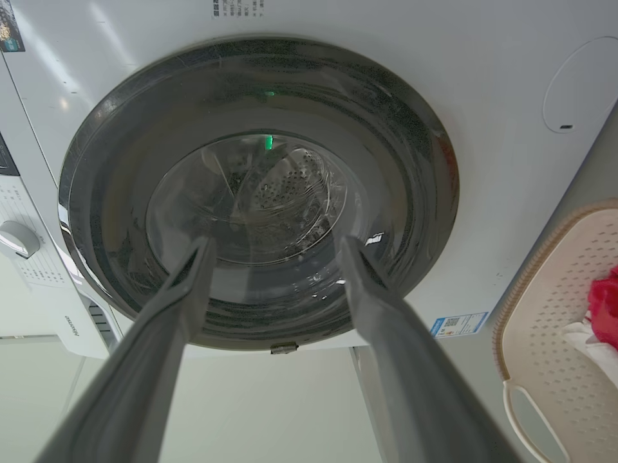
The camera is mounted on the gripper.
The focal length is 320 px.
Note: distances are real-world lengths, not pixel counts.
Going straight from point (128, 190) to point (6, 359) covers 155.8cm.
Point (94, 131) and point (601, 33) are 57.2cm apart.
The 3D distance between point (170, 310) and point (465, 37) comes to 41.7cm.
